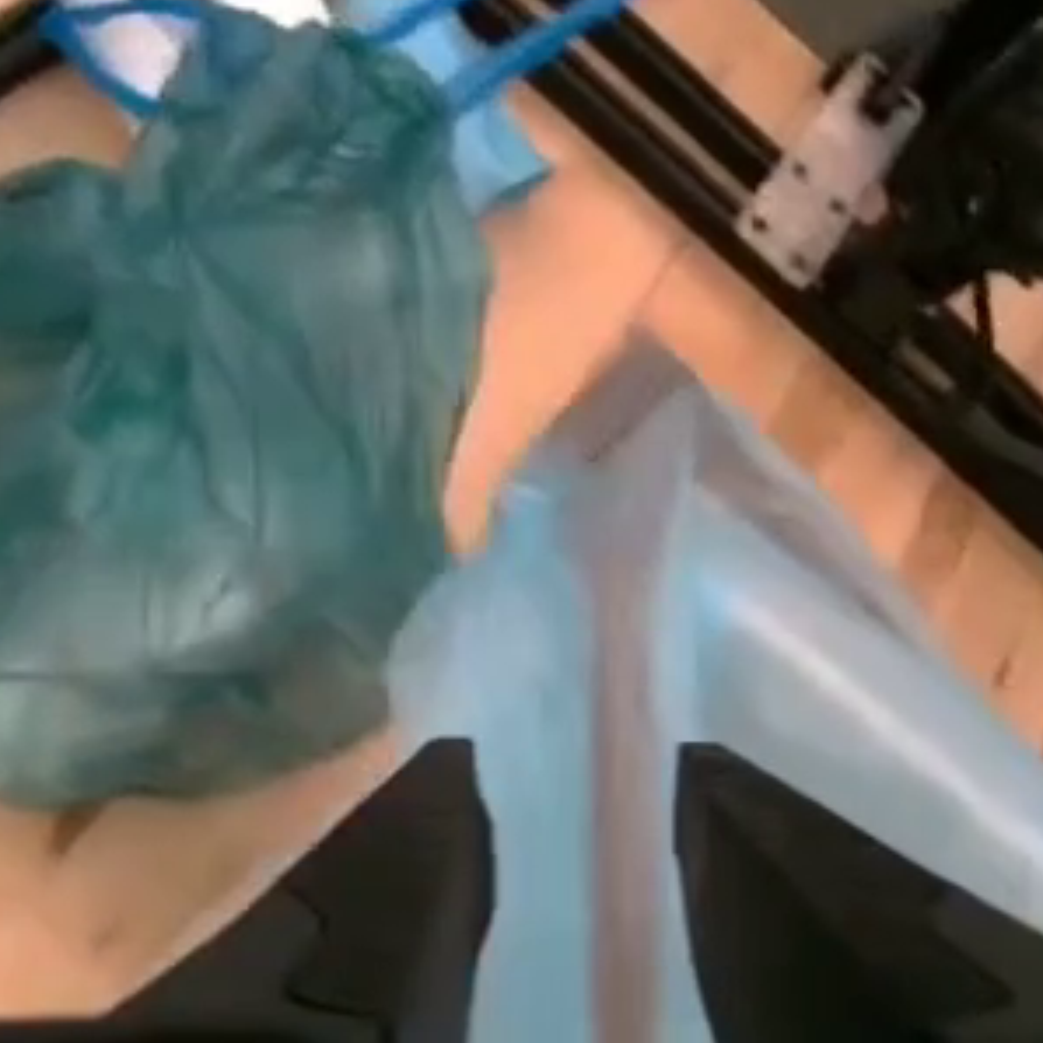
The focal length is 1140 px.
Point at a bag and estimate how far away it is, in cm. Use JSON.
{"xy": [173, 376], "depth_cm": 30.8}
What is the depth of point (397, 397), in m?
0.318
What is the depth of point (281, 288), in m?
0.295
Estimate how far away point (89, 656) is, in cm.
28.3
